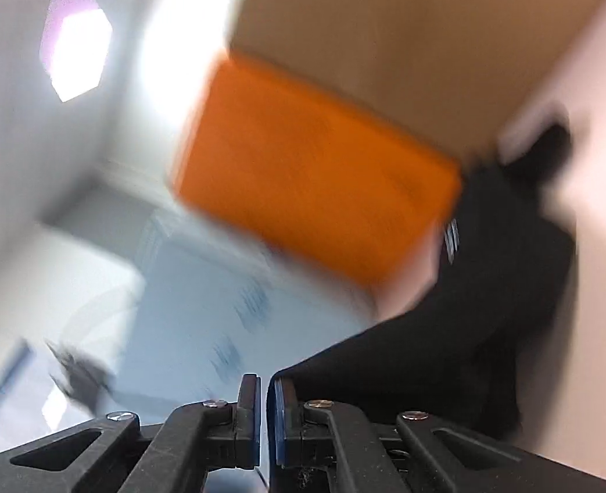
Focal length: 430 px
1. Judging from the image, how far is the surface at (107,132) from the surface at (542,150)?
(1) 2.46 metres (2) 4.20 metres (3) 7.16 metres
(2)
2. Calculate the distance from the surface at (182,23) to the surface at (142,172).
(1) 1.05 metres (2) 0.73 metres (3) 0.51 metres (4) 1.51 metres
(4)
3. Tell me how far it is between the surface at (476,38) and the surface at (160,75).
(1) 8.64 metres (2) 3.77 metres (3) 13.09 metres (4) 5.71 metres
(2)
4. What's the camera-distance offset of the surface at (107,132) beyond the surface at (476,38)?
(1) 5.58 metres (2) 3.48 metres
(2)
5. Of the surface at (182,23) and the surface at (542,150), which is a longer way from the camera?
(1) the surface at (542,150) (2) the surface at (182,23)
(2)
6. I'd like the distance from the camera to the surface at (160,75).
(1) 6.95 metres (2) 3.53 metres (3) 1.79 metres
(2)
7. How far into the scene is the surface at (502,29), counting from the camera?
(1) 0.16 metres (2) 0.30 metres (3) 0.09 metres (4) 0.56 metres
(2)
8. What's the depth of the surface at (142,172) in this frame?
(1) 4.00 metres (2) 2.30 metres
(1)
